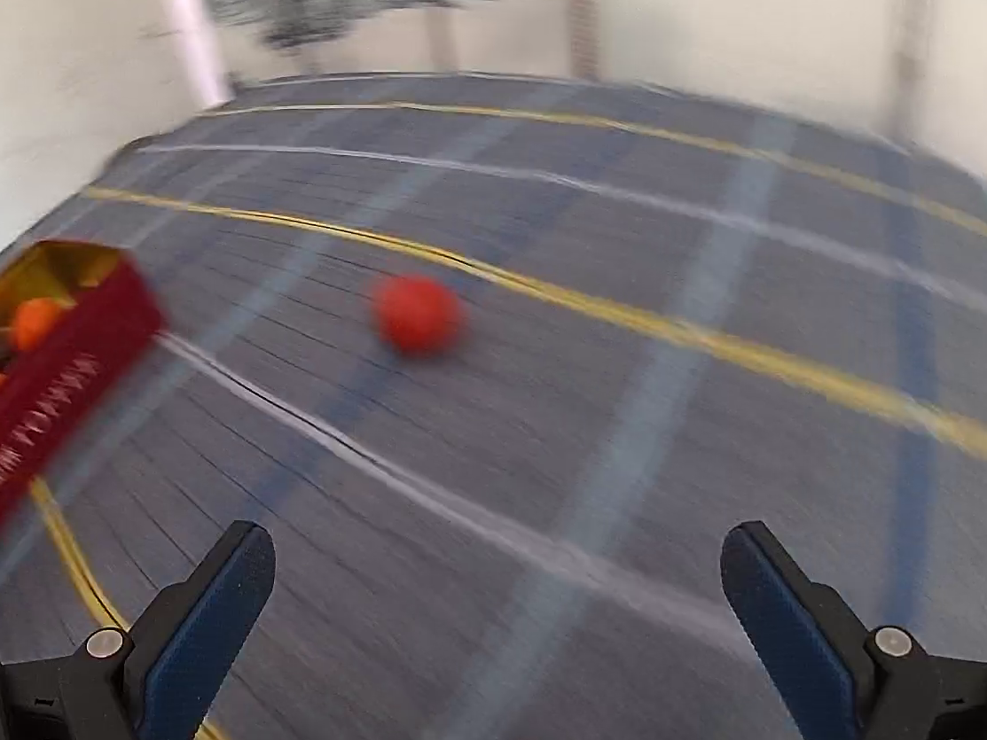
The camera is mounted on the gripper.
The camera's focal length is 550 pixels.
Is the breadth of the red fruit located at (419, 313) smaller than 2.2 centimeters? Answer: no
